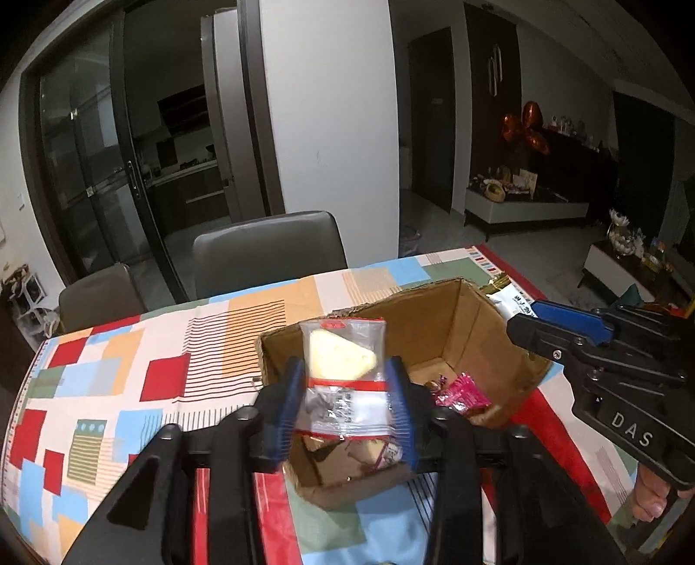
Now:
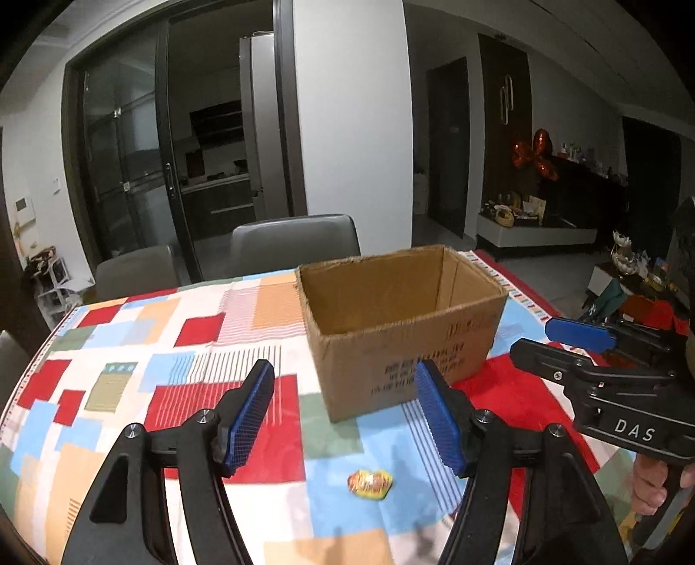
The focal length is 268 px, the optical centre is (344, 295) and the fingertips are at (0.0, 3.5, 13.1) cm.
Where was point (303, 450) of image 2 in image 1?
[298, 542]
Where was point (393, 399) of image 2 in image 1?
[397, 477]
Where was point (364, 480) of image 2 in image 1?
out of view
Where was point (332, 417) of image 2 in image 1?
[325, 504]
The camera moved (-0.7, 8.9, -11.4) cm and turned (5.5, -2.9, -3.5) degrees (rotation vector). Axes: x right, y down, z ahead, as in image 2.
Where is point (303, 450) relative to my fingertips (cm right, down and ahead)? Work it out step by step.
In image 1: (298, 542)
Lens distortion: too large to triangulate
Depth by eye ≈ 28.1 cm
Right of the camera ≈ -4.9 cm
Down from the camera ≈ 18.7 cm
Offset = (right, down, depth) - fingertips = (-4.9, 18.7, 28.1) - (0.0, 3.5, 13.1) = (-4.9, 15.2, 15.0) cm
Would closing now pinch that exact spot? no
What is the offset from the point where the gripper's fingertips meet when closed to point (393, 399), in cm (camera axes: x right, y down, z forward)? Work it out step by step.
In image 1: (397, 477)
Lens distortion: too large to triangulate
Depth by eye ≈ 31.7 cm
Right of the camera ≈ 6.2 cm
Down from the camera ≈ 13.2 cm
Offset = (right, down, depth) - fingertips = (6.2, 13.2, 31.7) - (0.0, 3.5, 13.1) = (6.2, 9.7, 18.6) cm
Would closing now pinch that exact spot? no
